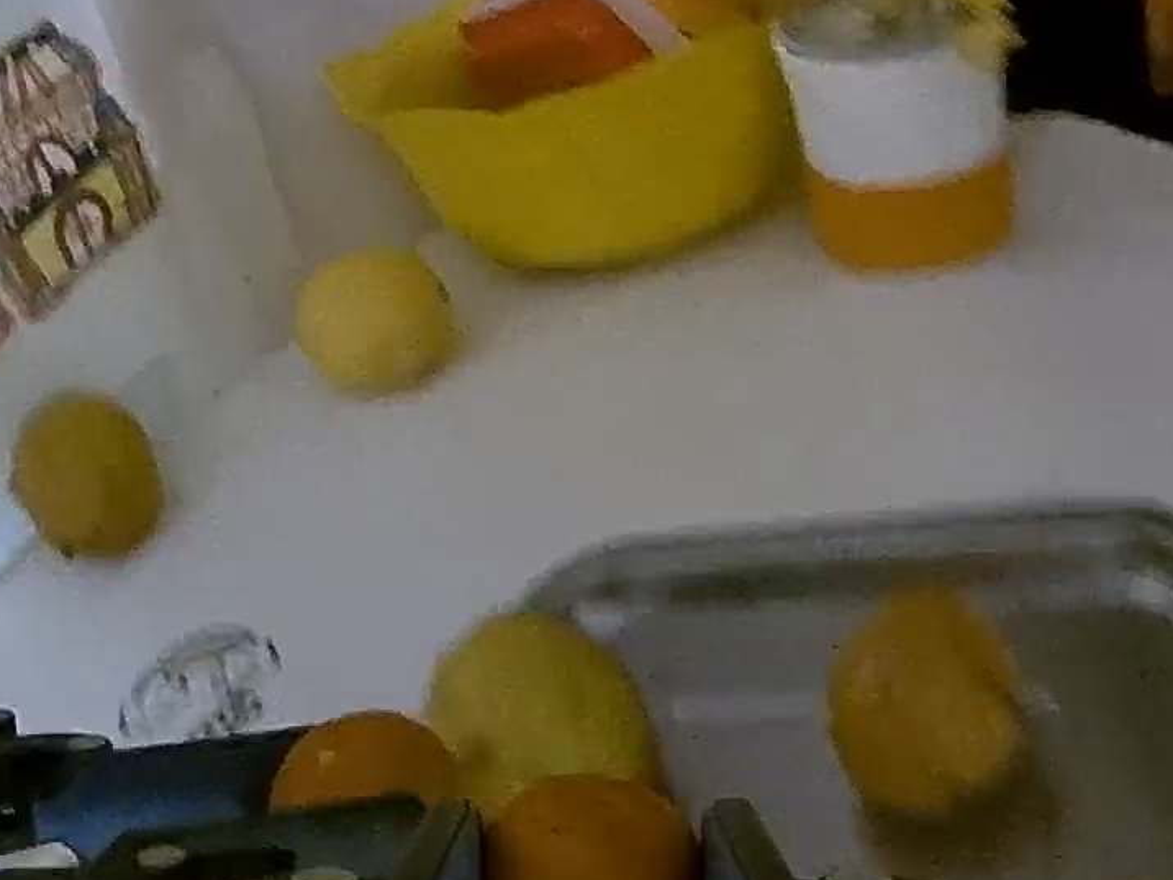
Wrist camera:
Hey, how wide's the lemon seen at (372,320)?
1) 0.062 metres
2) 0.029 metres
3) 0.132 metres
1) 0.062 metres
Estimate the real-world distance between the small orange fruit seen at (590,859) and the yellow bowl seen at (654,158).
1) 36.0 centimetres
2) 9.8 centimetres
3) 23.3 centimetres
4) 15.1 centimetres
1) 36.0 centimetres
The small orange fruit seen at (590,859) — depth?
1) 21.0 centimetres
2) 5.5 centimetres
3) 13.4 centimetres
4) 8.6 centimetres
3) 13.4 centimetres
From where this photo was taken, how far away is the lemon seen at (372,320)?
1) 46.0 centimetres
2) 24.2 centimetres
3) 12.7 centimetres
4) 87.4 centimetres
1) 46.0 centimetres
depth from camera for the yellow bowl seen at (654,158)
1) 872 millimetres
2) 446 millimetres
2) 446 millimetres
